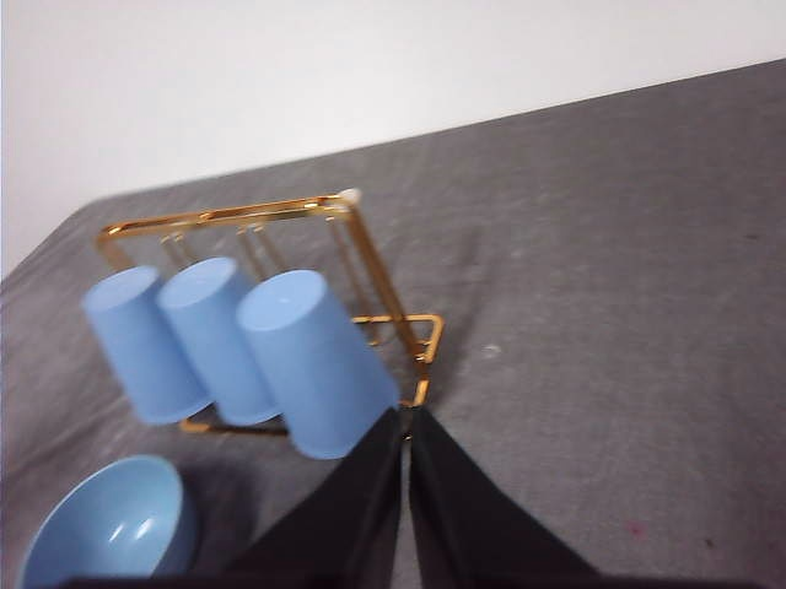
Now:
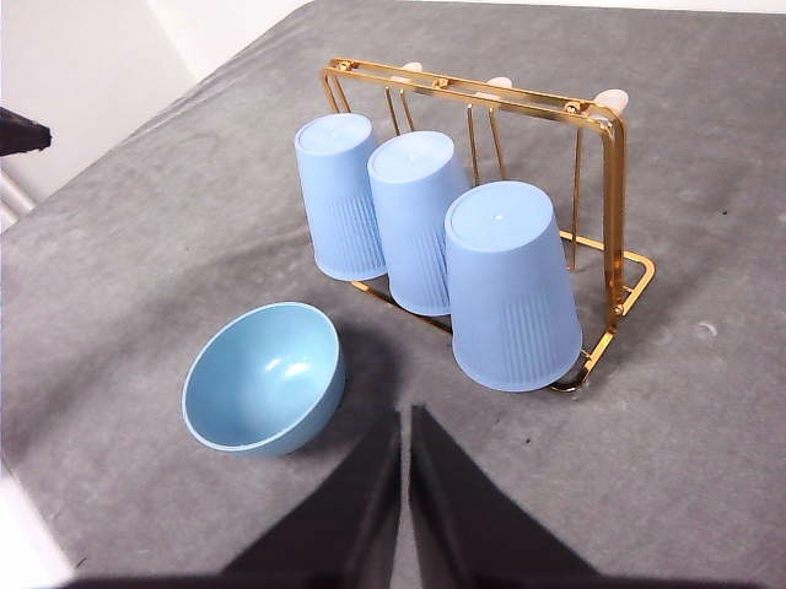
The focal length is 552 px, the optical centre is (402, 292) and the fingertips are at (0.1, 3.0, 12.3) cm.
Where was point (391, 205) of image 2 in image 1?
[192, 327]
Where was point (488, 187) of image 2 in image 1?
[268, 282]
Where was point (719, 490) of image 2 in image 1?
[542, 468]
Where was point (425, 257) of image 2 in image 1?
[240, 365]
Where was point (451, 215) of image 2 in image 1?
[243, 311]
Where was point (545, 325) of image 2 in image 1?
[355, 380]
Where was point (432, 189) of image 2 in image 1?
[226, 299]
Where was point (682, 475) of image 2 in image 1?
[513, 468]
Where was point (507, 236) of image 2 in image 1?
[295, 311]
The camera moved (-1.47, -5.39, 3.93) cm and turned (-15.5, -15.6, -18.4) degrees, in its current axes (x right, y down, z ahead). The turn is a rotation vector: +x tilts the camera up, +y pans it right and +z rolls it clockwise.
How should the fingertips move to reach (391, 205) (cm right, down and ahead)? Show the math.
Same point in image 1: (192, 327)
Lens distortion: small
With the camera's turn undone = (192, 327) rotated by (15.5, 15.6, 18.4) degrees = (369, 137)
Parallax in y = 137 - 205 = -68 px
Pixels from centre = 137 - 292 = -155 px
Depth = (focal length * move down - pixels from centre * move ahead) / parallax = (552 * (-5.39) - (-155) * 3.93) / (-68) = (-2975.28 - (-609.15)) / (-68) = -2366.13 / (-68) = 34.8 cm
Right of the camera = (x - centre x) * depth / focal length = (391 - 402) * 34.8 / 552 = -0.7 cm
Down from the camera = (y - centre y) * depth / focal length = (205 - 292) * 34.8 / 552 = -5.5 cm
From the fingertips = (right, down, depth) - fingertips = (-0.7, -5.5, 34.8) - (0.1, 3.0, 12.3) = (-0.8, -8.5, 22.5) cm
Between the fingers? no
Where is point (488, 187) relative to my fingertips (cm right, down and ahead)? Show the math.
Same point in image 1: (268, 282)
Lens distortion: small
With the camera's turn undone = (268, 282) rotated by (15.5, 15.6, 18.4) degrees = (451, 113)
Parallax in y = 113 - 187 = -74 px
Pixels from centre = 113 - 292 = -179 px
Depth = (focal length * move down - pixels from centre * move ahead) / parallax = (552 * (-5.39) - (-179) * 3.93) / (-74) = (-2975.28 - (-703.47)) / (-74) = -2271.81 / (-74) = 30.7 cm
Right of the camera = (x - centre x) * depth / focal length = (488 - 402) * 30.7 / 552 = 4.8 cm
Down from the camera = (y - centre y) * depth / focal length = (187 - 292) * 30.7 / 552 = -5.8 cm
From the fingertips = (right, down, depth) - fingertips = (4.8, -5.8, 30.7) - (0.1, 3.0, 12.3) = (4.7, -8.8, 18.4) cm
Between the fingers? no
